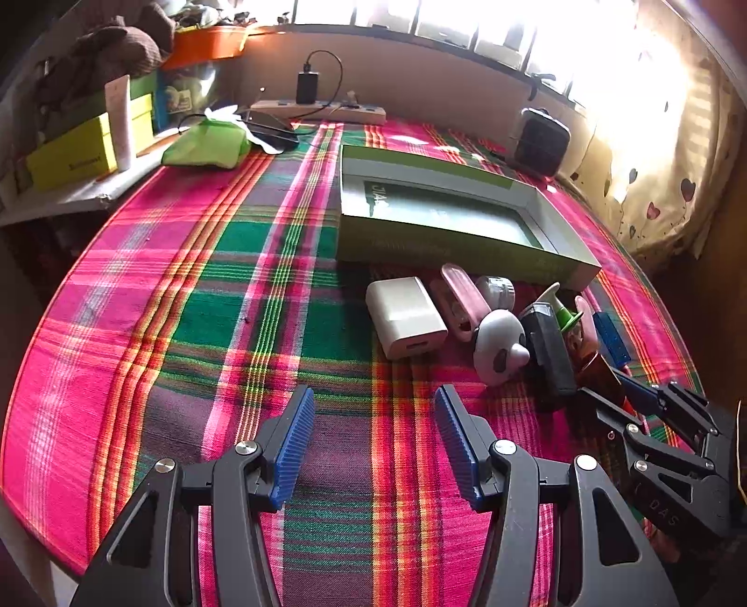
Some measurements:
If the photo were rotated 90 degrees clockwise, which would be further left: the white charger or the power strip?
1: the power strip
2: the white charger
2
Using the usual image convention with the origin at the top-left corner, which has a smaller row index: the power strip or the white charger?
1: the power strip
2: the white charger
1
